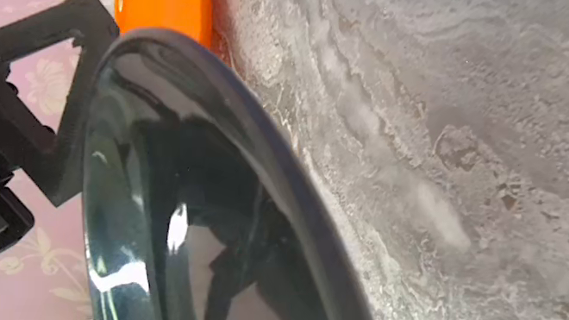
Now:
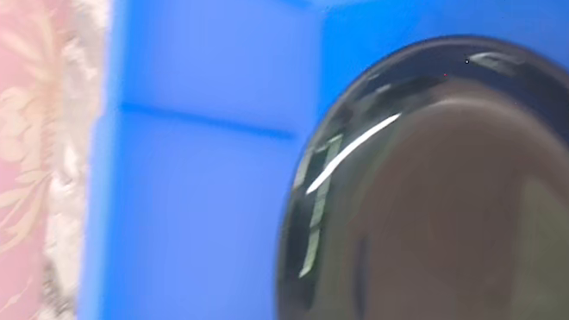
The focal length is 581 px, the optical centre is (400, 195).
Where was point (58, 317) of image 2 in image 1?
out of view
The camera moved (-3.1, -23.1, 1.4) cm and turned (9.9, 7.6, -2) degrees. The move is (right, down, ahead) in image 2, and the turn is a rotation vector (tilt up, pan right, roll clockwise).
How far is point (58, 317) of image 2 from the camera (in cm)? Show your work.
In image 1: out of view, so can't triangulate
Estimated depth: about 47.7 cm
